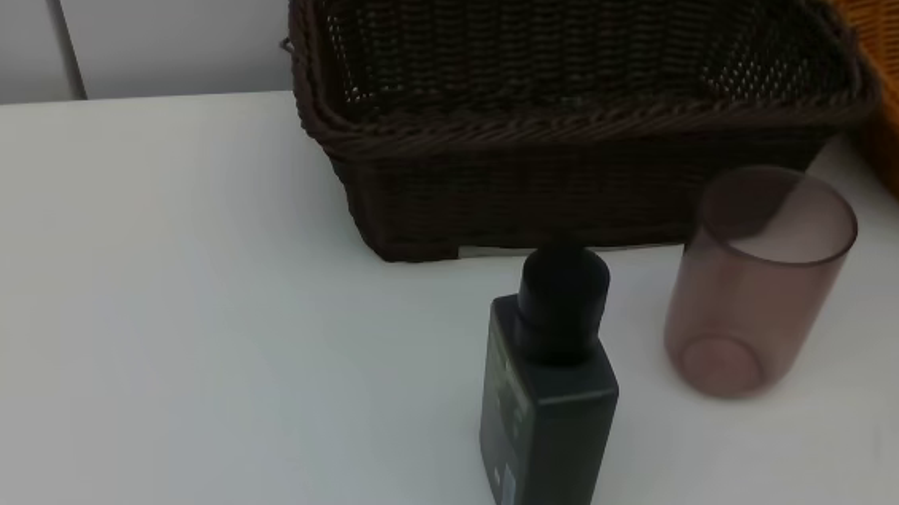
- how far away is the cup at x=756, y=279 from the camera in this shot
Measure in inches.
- Approximately 16.5 in
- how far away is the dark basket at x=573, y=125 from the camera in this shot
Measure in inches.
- Approximately 18.3 in
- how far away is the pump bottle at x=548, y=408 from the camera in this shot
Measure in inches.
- Approximately 14.0 in
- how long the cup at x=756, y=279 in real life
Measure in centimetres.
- Approximately 11.2 cm
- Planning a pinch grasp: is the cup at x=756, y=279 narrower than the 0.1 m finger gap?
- Yep
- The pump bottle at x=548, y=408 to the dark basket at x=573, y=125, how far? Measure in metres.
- Approximately 0.173 m
